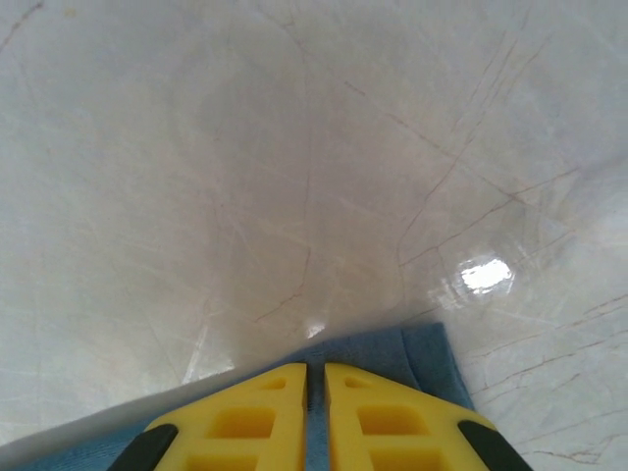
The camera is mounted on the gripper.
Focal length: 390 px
[INFO] the surface at (x=539, y=189) distance from lens: 76 mm
[INFO] the surface at (x=374, y=368) distance to camera: 90 mm
[INFO] depth at the surface at (x=203, y=18): 67 mm
[INFO] depth at the surface at (x=384, y=419): 71 mm
[INFO] sensor-to-surface at (x=45, y=319) distance: 90 mm
[INFO] depth at the surface at (x=91, y=297): 87 mm
[INFO] lens-to-surface at (x=346, y=233) distance: 80 mm
